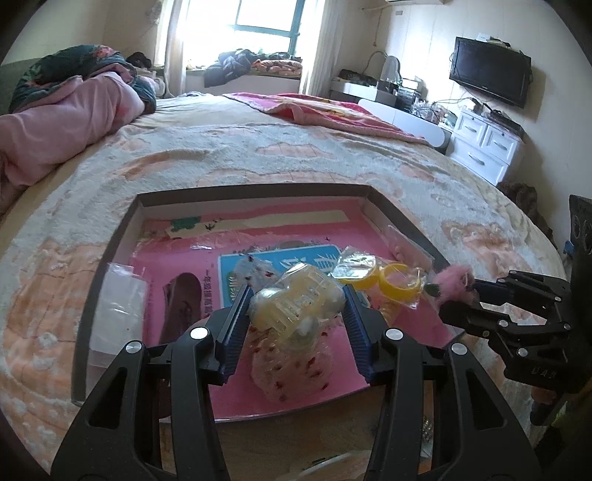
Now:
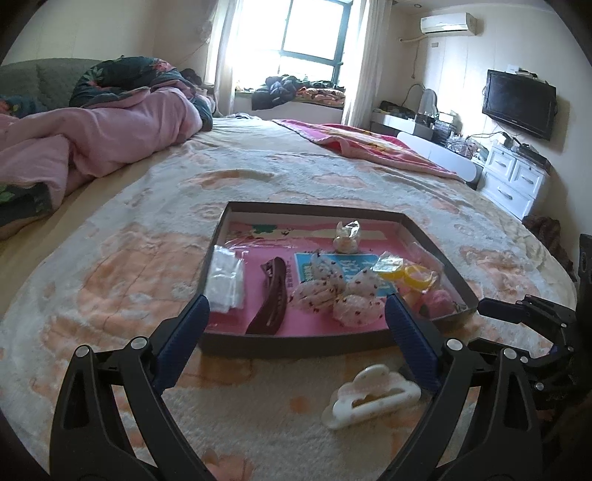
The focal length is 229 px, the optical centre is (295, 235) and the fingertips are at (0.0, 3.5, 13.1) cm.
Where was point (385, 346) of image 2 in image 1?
[354, 397]
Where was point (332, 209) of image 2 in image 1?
[275, 188]
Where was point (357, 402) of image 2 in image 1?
out of view
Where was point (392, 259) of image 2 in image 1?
[360, 258]
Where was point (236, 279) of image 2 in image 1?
[130, 311]
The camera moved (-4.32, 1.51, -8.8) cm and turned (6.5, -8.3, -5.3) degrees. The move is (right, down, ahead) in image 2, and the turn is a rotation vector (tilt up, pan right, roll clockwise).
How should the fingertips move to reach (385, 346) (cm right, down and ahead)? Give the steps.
Same point in image 1: (354, 397)
Lens distortion: too large to triangulate
Depth ≈ 18.7 cm
Right of the camera ≈ 8.6 cm
Down from the camera ≈ 10.6 cm
From the fingertips = (right, down, depth) − fingertips = (8.6, 10.6, 18.7) − (0.0, 3.5, 13.1) = (8.6, 7.1, 5.6) cm
Would closing now pinch that exact spot? no
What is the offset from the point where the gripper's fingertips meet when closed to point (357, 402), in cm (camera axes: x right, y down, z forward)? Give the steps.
Same point in image 1: out of view, so can't triangulate
Depth ≈ 12.2 cm
Right of the camera ≈ 4.3 cm
Down from the camera ≈ 11.4 cm
From the fingertips = (right, down, depth) − fingertips = (4.3, 11.4, 12.2) − (0.0, 3.5, 13.1) = (4.3, 7.9, -0.9) cm
Would closing now pinch that exact spot? no
